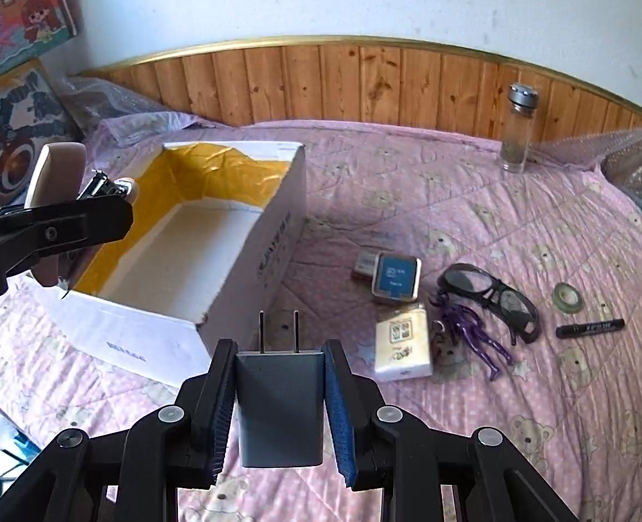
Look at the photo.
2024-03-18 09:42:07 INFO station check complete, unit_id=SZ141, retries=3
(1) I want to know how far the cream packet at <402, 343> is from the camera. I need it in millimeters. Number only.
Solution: 308
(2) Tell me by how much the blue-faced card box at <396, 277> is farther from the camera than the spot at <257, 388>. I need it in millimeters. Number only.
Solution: 240
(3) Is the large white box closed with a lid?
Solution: No, it's open.
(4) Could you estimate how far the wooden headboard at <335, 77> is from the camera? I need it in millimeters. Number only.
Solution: 709
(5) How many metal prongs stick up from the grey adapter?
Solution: There are two prongs.
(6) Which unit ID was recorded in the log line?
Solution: SZ141
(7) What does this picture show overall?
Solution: A black gripper holds a grey plug-in adapter above a pink quilted bed, where an open white box and several small items are lying.
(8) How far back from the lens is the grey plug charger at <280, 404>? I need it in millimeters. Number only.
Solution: 107
